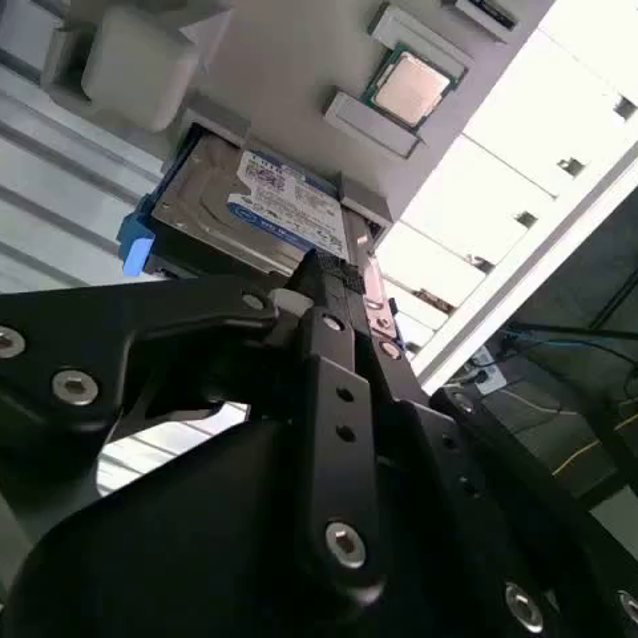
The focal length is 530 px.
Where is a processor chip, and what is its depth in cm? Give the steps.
Position in the image: (410, 87)
Edges: (383, 72), (435, 106)
Apparent size = √((435 − 383)² + (106 − 72)²) = 62 px
Real size ≈ 3.4 cm
Distance from the camera = focal length × real size ÷ apparent size = 530 × 3.4 ÷ 62 = 29.1 cm
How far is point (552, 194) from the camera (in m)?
0.331
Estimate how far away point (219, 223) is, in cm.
19.5
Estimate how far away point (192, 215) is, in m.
0.190
